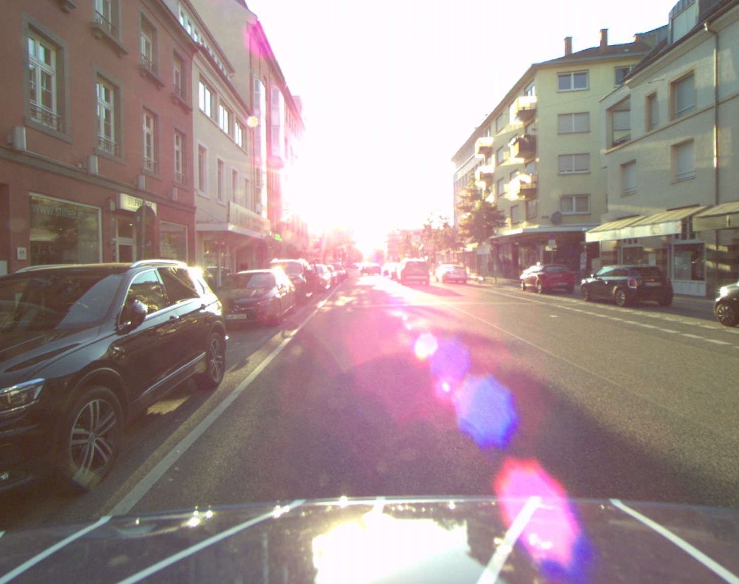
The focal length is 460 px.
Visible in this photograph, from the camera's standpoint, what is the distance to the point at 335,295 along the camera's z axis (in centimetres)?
2287

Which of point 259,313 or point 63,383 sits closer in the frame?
point 63,383

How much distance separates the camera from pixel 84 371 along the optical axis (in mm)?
3350

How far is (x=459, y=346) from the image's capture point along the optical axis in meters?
8.78

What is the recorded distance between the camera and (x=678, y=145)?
18.9 m

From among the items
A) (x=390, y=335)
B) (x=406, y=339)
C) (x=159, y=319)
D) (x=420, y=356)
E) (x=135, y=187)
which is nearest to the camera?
(x=159, y=319)

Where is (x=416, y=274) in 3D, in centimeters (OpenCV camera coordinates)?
(297, -113, 2842)

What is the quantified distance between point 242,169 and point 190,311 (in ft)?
67.6

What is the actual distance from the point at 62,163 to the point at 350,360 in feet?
25.5

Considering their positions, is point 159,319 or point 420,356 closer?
point 159,319

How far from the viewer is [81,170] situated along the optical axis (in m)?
10.6

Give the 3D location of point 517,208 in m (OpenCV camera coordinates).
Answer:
(13.03, -7.38, 39.66)

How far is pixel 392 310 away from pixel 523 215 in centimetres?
2667

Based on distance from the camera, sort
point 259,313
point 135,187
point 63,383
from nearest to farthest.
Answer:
point 63,383, point 259,313, point 135,187

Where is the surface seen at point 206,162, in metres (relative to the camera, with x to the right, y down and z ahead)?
(-6.82, -5.44, 19.09)

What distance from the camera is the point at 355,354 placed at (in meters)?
8.46

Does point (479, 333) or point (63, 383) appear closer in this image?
point (63, 383)

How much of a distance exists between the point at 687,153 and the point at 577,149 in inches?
604

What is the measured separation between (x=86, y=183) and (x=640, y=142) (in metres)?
22.8

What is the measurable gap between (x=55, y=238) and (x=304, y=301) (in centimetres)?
959

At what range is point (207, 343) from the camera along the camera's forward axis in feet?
20.8

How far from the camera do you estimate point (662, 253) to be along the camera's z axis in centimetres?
2015

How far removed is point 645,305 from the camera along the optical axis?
16.3 meters
